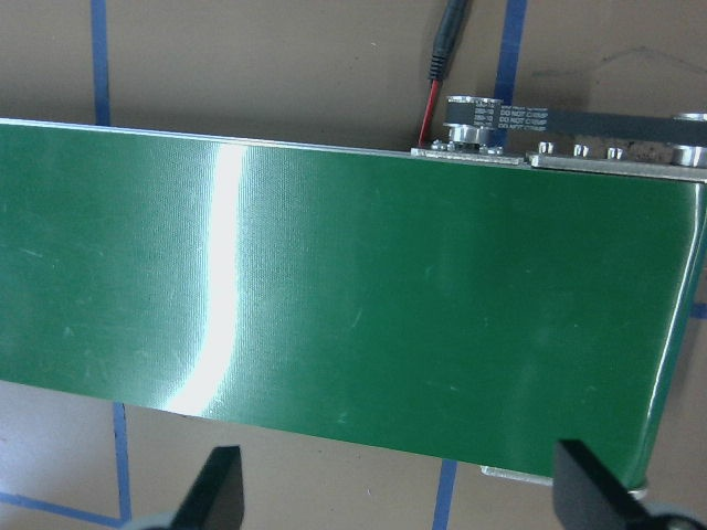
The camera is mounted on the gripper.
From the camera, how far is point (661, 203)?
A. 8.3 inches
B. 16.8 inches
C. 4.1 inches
A
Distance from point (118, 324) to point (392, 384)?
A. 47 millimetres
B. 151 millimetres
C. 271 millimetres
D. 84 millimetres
B
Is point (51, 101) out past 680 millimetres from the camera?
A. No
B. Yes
A
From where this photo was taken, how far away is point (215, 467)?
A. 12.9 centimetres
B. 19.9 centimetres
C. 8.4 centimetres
A
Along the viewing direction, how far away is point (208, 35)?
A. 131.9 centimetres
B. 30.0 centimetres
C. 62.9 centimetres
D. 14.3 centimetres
B
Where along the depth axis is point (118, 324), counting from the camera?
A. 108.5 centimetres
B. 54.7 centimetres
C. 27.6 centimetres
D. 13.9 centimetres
C
